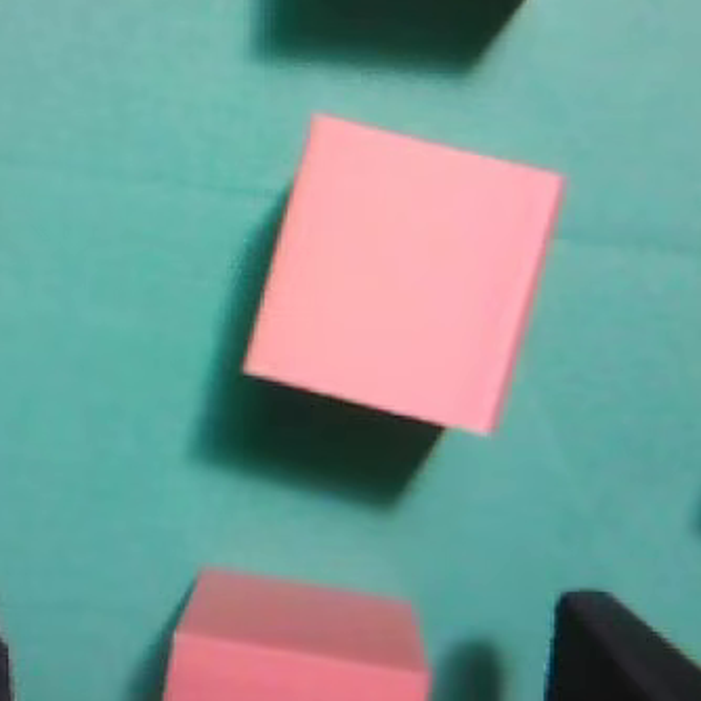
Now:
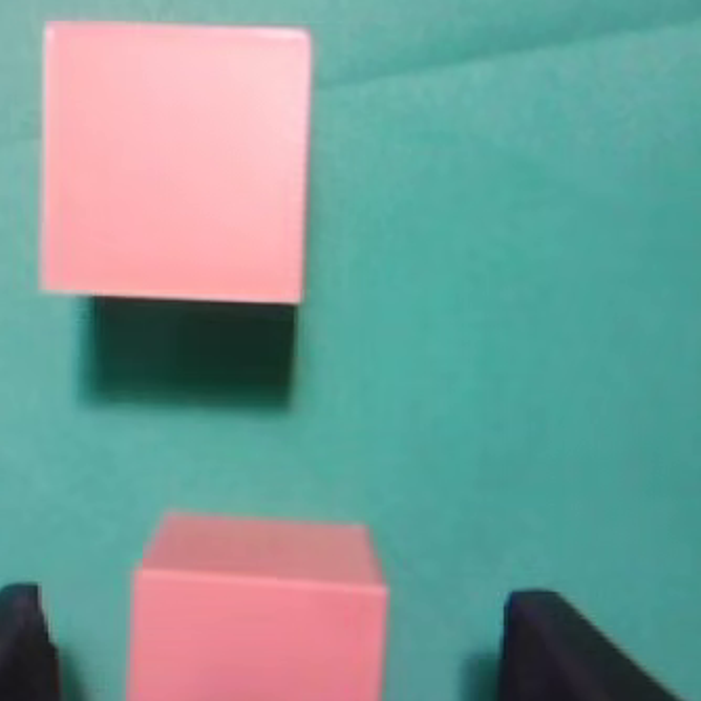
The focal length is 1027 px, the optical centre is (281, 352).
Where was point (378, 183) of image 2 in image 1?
out of view
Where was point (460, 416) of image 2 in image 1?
out of view
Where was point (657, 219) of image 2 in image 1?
out of view
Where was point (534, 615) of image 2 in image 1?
on the gripper
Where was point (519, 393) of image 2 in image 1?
out of view
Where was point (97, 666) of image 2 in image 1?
out of view
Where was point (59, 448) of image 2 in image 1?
[664, 561]
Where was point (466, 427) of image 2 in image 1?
out of view
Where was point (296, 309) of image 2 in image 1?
out of view
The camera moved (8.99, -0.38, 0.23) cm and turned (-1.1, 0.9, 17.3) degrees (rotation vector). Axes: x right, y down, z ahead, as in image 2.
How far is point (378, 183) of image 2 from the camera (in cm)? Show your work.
Match in image 1: out of view, so can't triangulate
Depth by eye ≈ 14.4 cm
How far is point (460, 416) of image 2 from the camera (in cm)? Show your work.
Match in image 1: out of view, so can't triangulate
Depth by eye ≈ 14.6 cm
